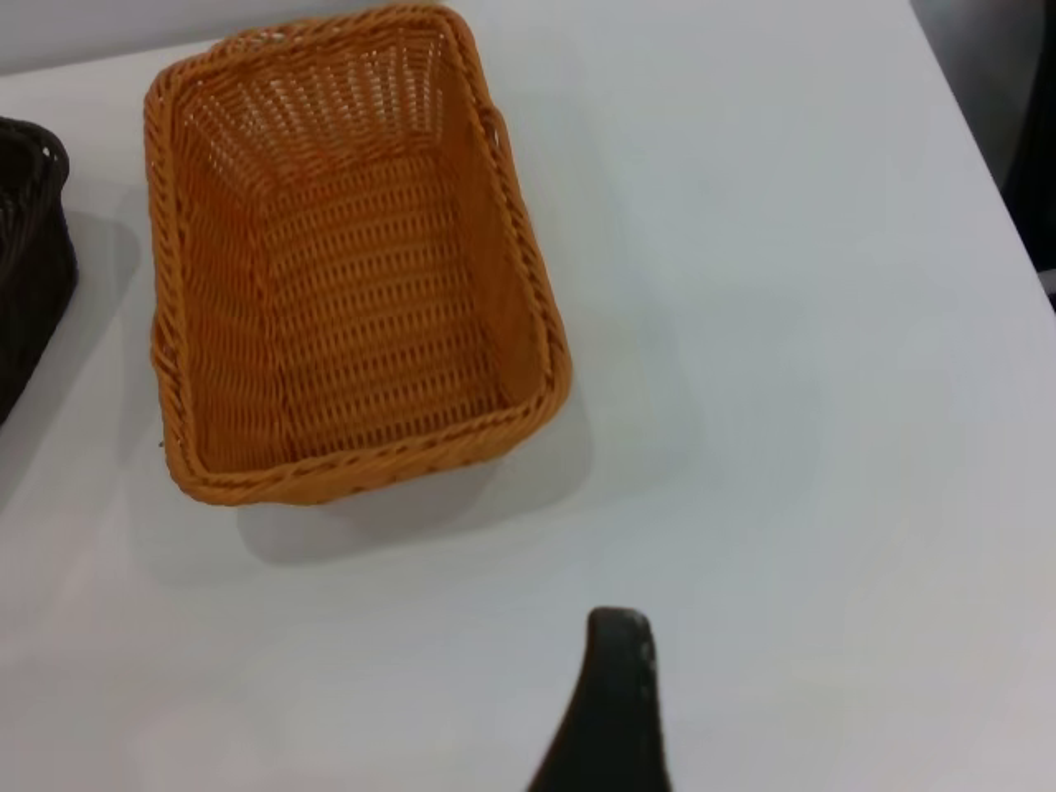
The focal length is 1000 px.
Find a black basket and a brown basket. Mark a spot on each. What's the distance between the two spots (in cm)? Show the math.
Black basket: pixel (38, 264), depth ≈ 59.0 cm
Brown basket: pixel (360, 337), depth ≈ 59.2 cm
Difference across the image ≈ 19.1 cm
Depth difference = 59.2 - 59.0 = 0.2 cm
Straight-line distance = √(difference across the image² + depth difference²) = √(19.1² + 0.2²) = 19.1 cm
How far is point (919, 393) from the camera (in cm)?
54.6
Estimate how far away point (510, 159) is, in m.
0.554
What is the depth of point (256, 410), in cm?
55.6
